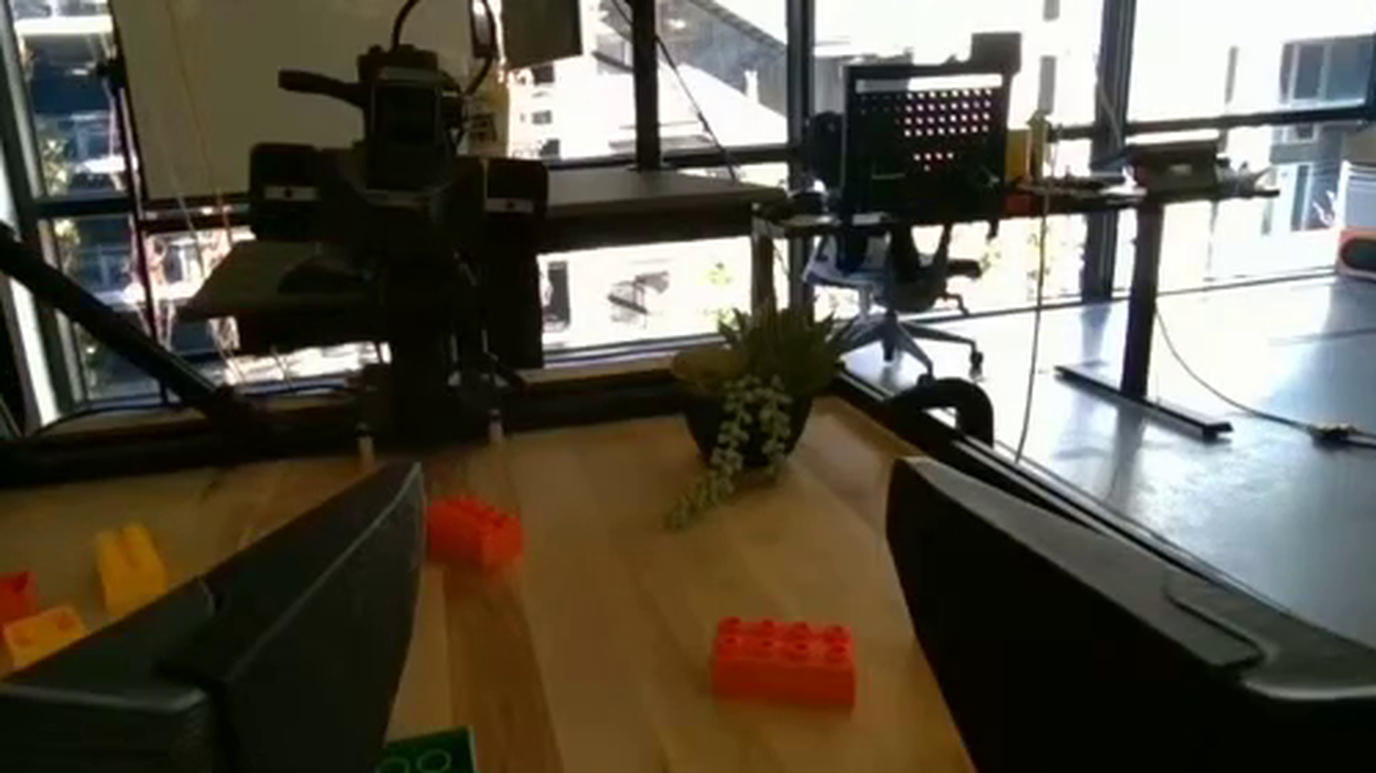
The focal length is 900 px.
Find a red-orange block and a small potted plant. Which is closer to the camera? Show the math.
Red-orange block: pixel (780, 661), depth ≈ 40.1 cm
Small potted plant: pixel (758, 378), depth ≈ 63.5 cm
Depths: 40.1 < 63.5
Closer: red-orange block
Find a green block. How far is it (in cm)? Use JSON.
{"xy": [427, 771], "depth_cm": 34.3}
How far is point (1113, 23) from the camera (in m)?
3.686
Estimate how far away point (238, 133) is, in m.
2.953
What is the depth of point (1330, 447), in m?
2.541
